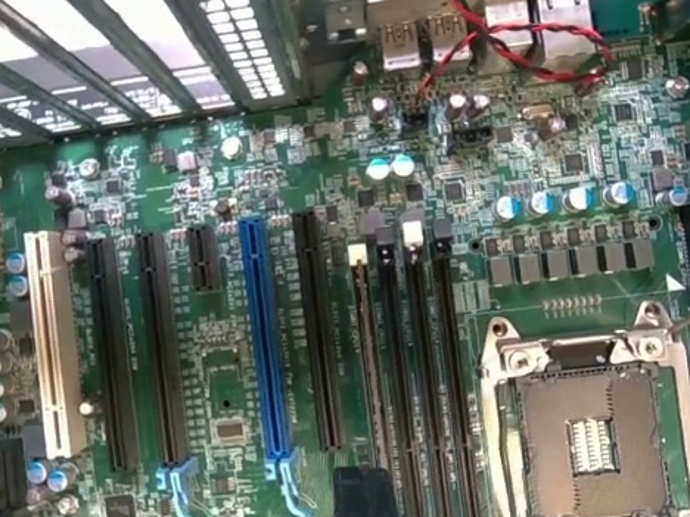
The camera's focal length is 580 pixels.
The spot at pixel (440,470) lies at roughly 21.9 centimeters from the camera.
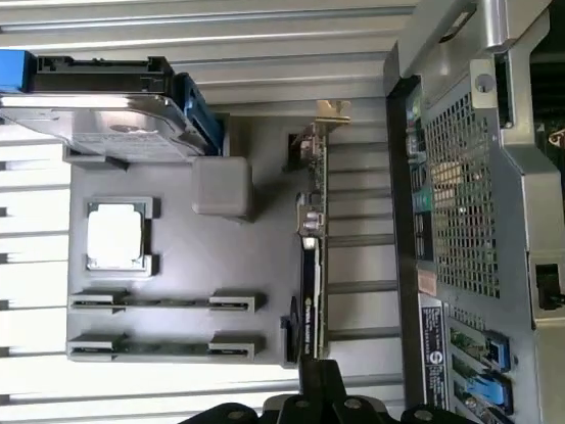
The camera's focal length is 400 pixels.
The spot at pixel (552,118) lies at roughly 32.7 centimeters from the camera.
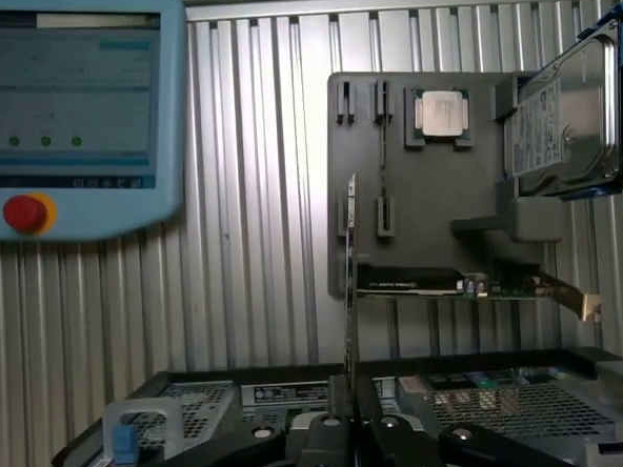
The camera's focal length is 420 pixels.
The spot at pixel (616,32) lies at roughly 24.7 centimeters from the camera.
